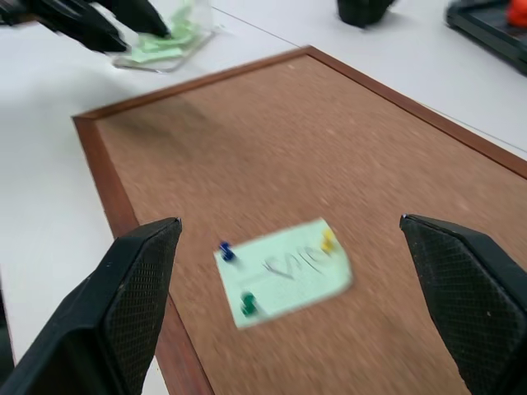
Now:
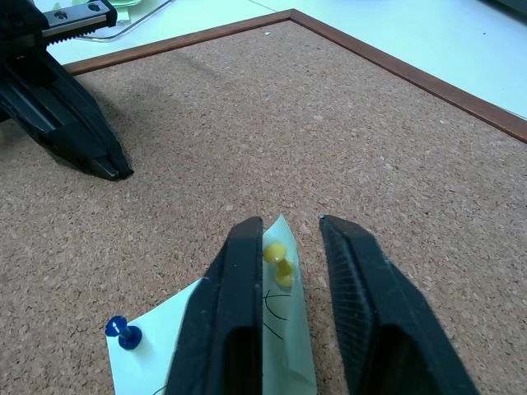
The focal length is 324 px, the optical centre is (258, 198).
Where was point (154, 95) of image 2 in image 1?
[214, 115]
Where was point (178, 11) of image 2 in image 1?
[218, 46]
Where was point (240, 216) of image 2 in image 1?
[283, 194]
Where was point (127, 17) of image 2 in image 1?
[180, 53]
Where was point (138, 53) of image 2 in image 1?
[197, 83]
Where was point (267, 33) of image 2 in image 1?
[290, 66]
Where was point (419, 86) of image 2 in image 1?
[402, 108]
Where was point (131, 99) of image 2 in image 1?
[199, 119]
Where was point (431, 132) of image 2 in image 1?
[407, 141]
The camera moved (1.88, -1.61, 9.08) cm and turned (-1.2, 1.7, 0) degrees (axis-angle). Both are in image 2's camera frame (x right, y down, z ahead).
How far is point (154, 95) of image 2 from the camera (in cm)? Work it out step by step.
Match in image 1: (214, 115)
Lens distortion: small
With the camera's turn undone = (214, 115) rotated by (1.2, -1.7, 0) degrees = (204, 107)
Parallax in x = 204 - 154 = 50 px
Pixels from centre = 204 - 258 = -54 px
Depth = (focal length * move right - pixels from centre * move ahead) / parallax = (324 * 1.88 - (-54) * 9.08) / 50 = (609.12 - (-490.32)) / 50 = 1099.44 / 50 = 22.0 cm
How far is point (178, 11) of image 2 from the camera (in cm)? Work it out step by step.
Match in image 1: (218, 46)
Lens distortion: small
With the camera's turn undone = (218, 46) rotated by (1.2, -1.7, 0) degrees = (208, 37)
Parallax in x = 208 - 178 = 30 px
Pixels from centre = 208 - 258 = -50 px
Depth = (focal length * move right - pixels from centre * move ahead) / parallax = (324 * 1.88 - (-50) * 9.08) / 30 = (609.12 - (-454)) / 30 = 1063.12 / 30 = 35.4 cm
